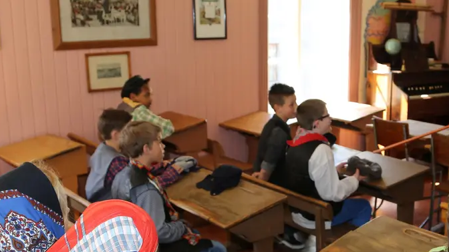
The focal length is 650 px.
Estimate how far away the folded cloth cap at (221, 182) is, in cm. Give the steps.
Endpoints: (196, 185), (241, 170)
Actual size ≈ 26.8 cm
Apparent size = sqrt((241 - 196)^2 + (185 - 170)^2) = 47 px
Distance from the camera = focal length * actual size / apparent size = 650 * 26.8 / 47 = 370.6 cm
